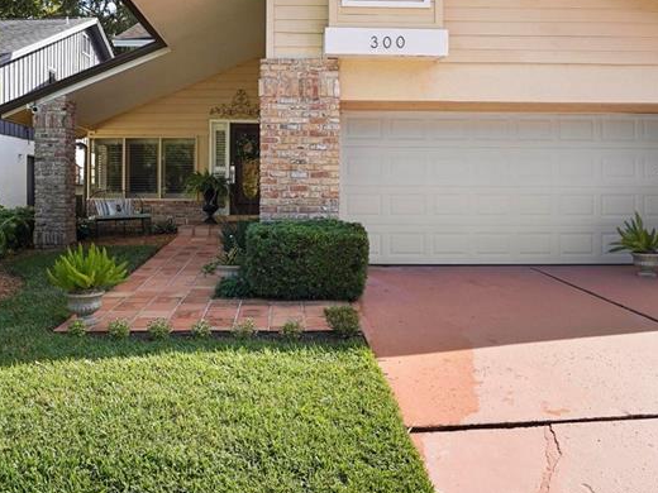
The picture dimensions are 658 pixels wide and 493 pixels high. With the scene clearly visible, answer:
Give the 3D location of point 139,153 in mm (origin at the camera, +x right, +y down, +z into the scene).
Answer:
(-4816, -2367, 13488)

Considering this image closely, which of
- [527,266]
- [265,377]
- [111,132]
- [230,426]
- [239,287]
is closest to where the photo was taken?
[230,426]

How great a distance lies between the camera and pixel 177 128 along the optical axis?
524 inches

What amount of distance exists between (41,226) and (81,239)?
1.49m

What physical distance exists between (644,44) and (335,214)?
16.3ft

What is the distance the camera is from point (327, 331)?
525 centimetres

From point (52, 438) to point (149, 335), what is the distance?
6.26 feet

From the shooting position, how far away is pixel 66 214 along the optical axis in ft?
33.5

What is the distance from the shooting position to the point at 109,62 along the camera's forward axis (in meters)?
9.51

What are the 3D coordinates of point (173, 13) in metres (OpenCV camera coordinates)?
(-2.46, -3.69, 8.25)

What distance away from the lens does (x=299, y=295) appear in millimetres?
6312

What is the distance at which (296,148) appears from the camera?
23.9 ft

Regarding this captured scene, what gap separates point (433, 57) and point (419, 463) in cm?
560

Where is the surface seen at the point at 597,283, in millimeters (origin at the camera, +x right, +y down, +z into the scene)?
(3585, 458, 7994)

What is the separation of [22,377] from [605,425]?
3.96 metres

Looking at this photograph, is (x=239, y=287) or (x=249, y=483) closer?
(x=249, y=483)

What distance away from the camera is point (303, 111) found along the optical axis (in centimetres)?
723

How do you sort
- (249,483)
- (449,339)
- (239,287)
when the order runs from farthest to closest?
(239,287) → (449,339) → (249,483)

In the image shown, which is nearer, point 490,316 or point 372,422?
point 372,422

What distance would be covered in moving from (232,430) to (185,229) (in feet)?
33.7

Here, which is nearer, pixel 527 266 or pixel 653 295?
pixel 653 295

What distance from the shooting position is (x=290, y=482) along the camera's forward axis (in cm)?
284

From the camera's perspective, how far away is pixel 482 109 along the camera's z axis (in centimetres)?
889
